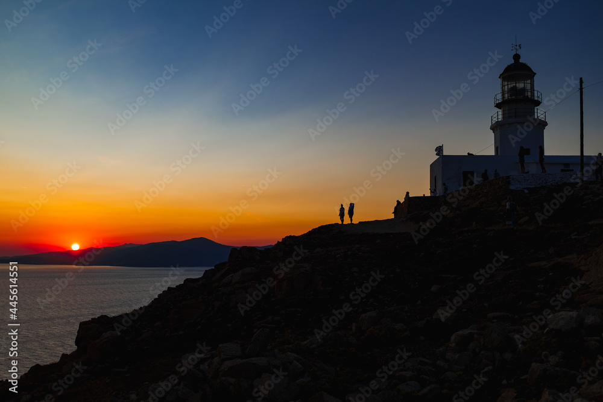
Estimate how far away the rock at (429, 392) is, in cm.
719.5
